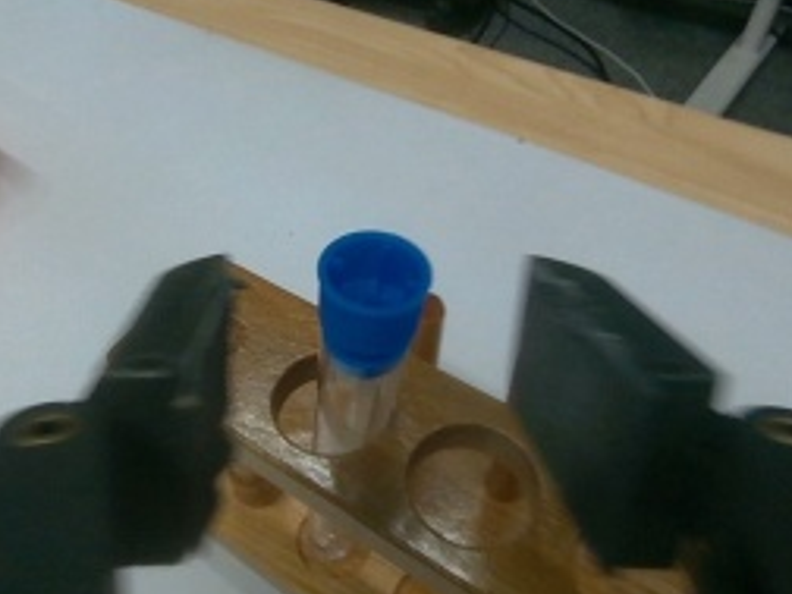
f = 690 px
I want to know how far the blue cap is from the camera.
Options: 0.10 meters | 0.18 meters
0.10 meters
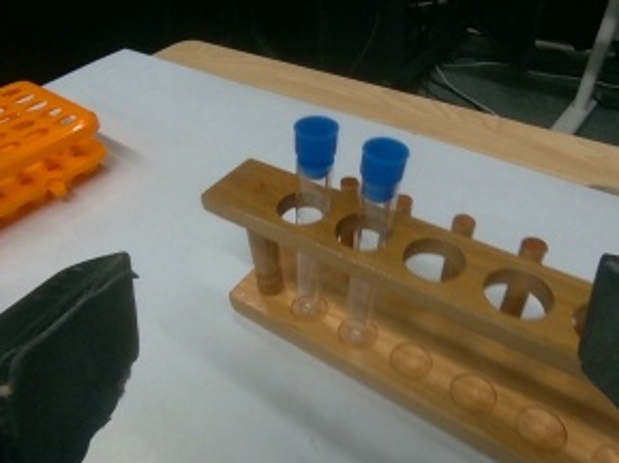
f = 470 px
I want to know how far the blue cap at (x=315, y=127) is from the camera.
Options: 0.32 meters | 0.61 meters | 0.17 meters
0.17 meters
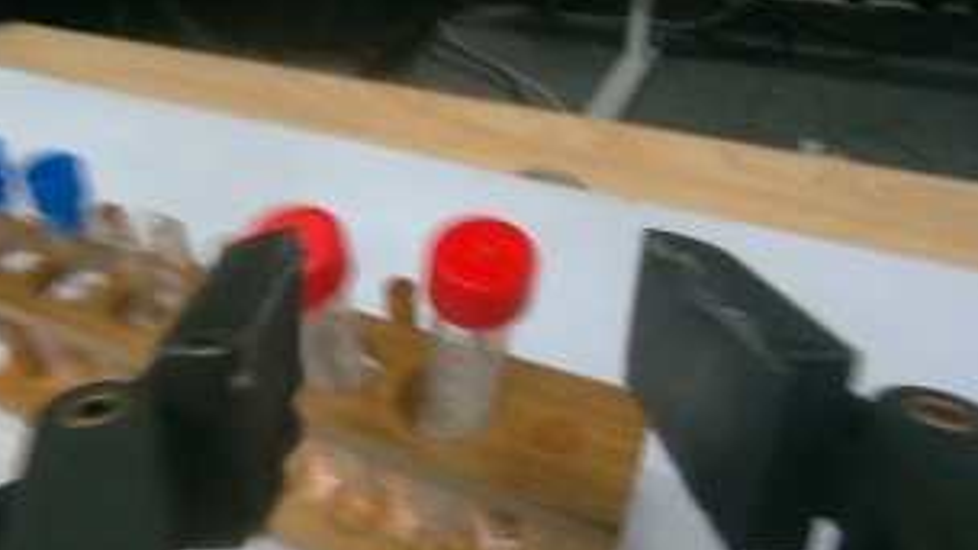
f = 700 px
I want to know how far the blue cap at (x=56, y=175) is from the camera.
Options: 0.40 meters | 0.19 meters | 0.87 meters
0.19 meters
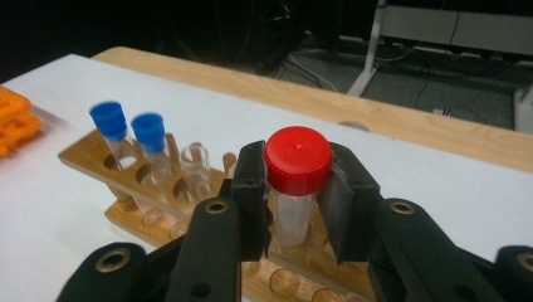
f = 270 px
I want to know how far the blue cap at (x=147, y=123) is from the camera.
Options: 0.15 meters | 0.26 meters | 0.47 meters
0.15 meters
